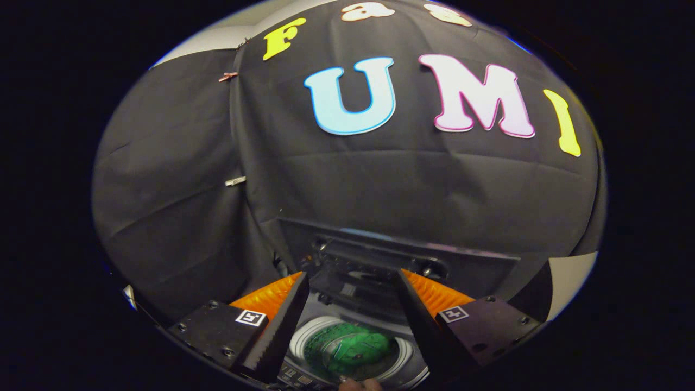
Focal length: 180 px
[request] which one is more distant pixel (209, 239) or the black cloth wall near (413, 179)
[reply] pixel (209, 239)
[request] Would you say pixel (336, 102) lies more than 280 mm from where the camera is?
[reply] yes
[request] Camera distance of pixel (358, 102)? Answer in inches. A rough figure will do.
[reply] 18 in
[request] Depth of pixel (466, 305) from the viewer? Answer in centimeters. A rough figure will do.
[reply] 7 cm
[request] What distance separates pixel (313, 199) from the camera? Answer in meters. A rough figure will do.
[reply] 0.68 m
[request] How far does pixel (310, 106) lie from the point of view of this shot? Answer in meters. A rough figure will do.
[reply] 0.52 m
